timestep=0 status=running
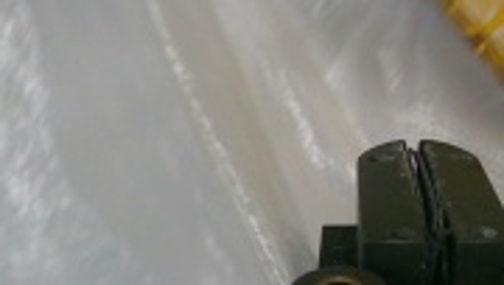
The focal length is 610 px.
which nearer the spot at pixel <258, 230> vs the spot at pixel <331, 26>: the spot at pixel <258, 230>
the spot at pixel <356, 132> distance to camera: 0.134 metres
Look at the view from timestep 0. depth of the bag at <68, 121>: 0.161 metres
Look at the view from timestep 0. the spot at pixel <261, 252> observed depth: 0.125 metres
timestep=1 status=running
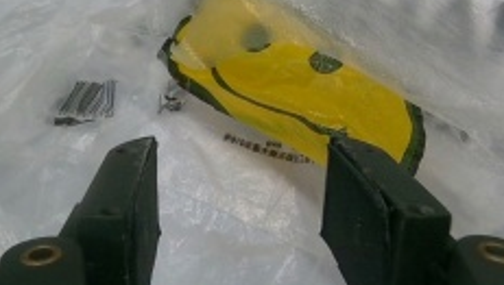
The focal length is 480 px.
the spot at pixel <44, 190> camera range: 0.193 metres
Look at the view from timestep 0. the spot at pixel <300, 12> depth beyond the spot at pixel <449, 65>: 0.022 metres
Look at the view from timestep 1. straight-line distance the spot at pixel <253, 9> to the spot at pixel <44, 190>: 0.113 metres
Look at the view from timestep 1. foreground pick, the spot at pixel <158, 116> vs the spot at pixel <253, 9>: the spot at pixel <253, 9>
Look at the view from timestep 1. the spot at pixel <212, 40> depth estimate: 0.186 metres
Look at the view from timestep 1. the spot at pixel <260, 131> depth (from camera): 0.191 metres
